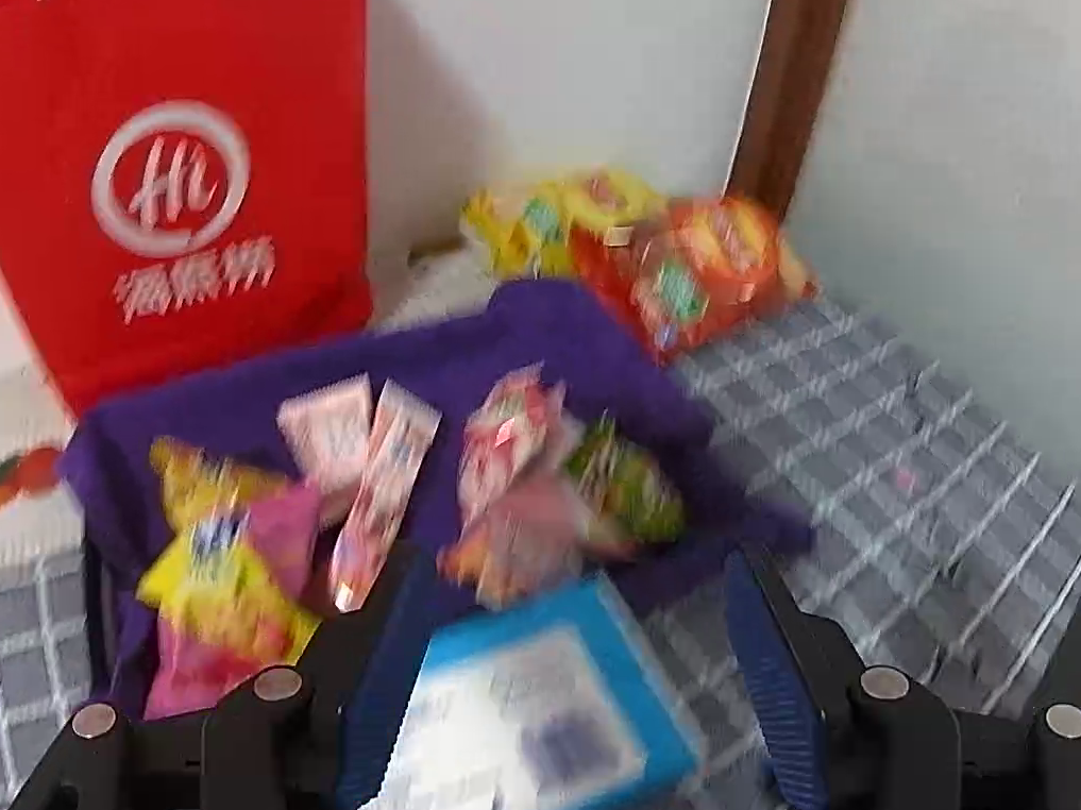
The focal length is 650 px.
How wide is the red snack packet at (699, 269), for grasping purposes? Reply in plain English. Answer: The physical width of the red snack packet at (699, 269) comes out to 99 millimetres.
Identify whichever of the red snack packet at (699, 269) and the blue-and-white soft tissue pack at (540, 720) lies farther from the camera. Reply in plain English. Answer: As for the red snack packet at (699, 269) and the blue-and-white soft tissue pack at (540, 720), the farther away is the red snack packet.
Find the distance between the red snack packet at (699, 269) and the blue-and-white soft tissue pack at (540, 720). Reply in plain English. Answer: The distance of the red snack packet at (699, 269) from the blue-and-white soft tissue pack at (540, 720) is about 334 millimetres.
